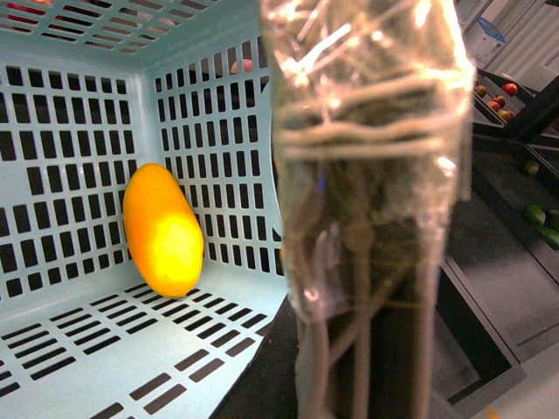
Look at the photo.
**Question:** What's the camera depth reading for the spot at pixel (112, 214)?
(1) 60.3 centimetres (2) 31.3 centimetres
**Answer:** (2)

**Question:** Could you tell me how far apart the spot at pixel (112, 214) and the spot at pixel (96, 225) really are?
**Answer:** 1.7 centimetres

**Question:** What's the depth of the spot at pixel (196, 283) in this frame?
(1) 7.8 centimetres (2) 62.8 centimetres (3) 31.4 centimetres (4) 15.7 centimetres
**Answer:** (3)

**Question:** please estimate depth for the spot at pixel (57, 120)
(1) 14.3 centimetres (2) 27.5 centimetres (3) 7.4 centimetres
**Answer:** (2)

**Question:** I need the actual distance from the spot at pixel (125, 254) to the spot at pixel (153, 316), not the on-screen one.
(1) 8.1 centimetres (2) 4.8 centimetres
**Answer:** (1)

